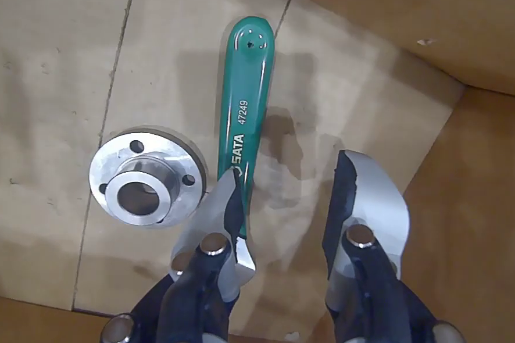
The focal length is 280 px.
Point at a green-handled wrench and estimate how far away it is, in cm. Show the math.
Pixel: (245, 100)
Opposite edges: (219, 148), (257, 152)
Size in pixels = sqrt((257 - 219)**2 + (152 - 148)**2) = 38 px
True size ~ 1.9 cm
Depth = focal length * true size / size in pixels = 280 * 1.9 / 38 = 14.0 cm
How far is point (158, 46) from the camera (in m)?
0.124
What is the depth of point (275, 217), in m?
0.171
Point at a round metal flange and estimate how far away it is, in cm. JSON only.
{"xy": [147, 184], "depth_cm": 13.4}
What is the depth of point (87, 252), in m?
0.160
